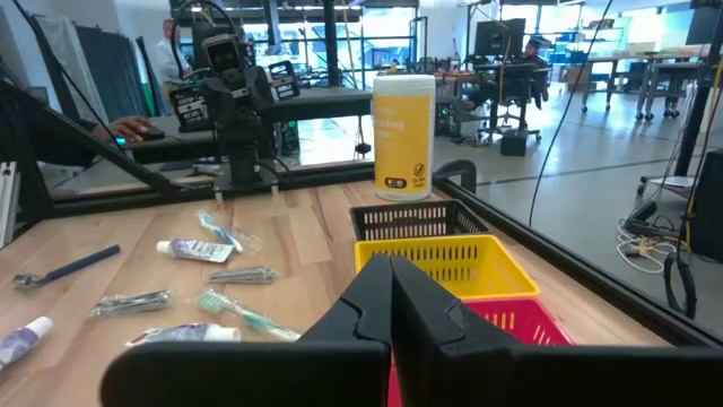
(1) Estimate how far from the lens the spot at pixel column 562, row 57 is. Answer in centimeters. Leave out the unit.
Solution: 453
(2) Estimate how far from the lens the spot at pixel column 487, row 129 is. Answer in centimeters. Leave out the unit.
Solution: 445
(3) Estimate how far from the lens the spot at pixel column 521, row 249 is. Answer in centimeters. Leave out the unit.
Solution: 48
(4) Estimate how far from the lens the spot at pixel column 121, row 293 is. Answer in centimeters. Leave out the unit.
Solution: 42
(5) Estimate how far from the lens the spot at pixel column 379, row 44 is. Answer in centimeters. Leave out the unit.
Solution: 439
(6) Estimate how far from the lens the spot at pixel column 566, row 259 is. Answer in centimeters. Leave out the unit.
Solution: 42
